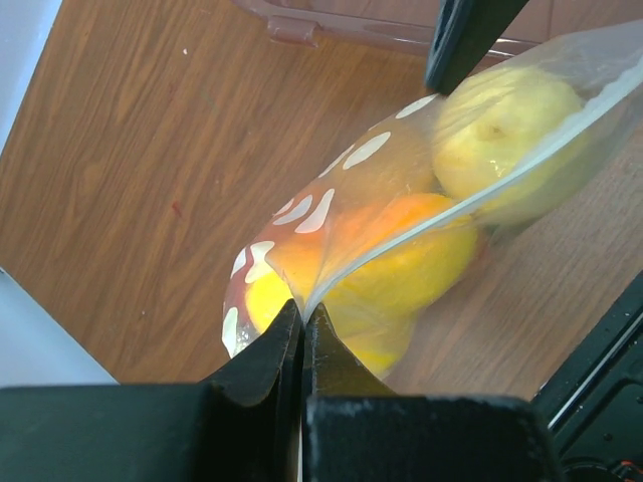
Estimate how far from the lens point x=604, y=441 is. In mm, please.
320 millimetres
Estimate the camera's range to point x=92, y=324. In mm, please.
500 millimetres
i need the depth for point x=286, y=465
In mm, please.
74 millimetres
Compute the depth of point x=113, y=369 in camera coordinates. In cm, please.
49.2 centimetres
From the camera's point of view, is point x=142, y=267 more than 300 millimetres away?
Yes
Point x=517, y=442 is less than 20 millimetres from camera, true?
No
